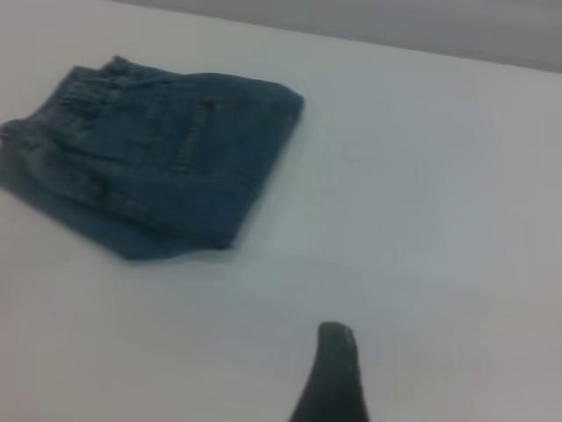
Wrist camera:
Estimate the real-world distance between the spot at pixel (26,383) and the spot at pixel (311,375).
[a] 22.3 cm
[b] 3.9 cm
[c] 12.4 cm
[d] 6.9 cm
a
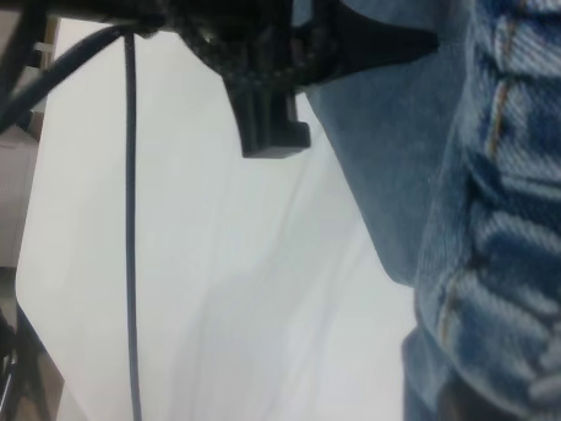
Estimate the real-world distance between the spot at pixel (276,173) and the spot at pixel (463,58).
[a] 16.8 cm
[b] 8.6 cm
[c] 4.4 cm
a
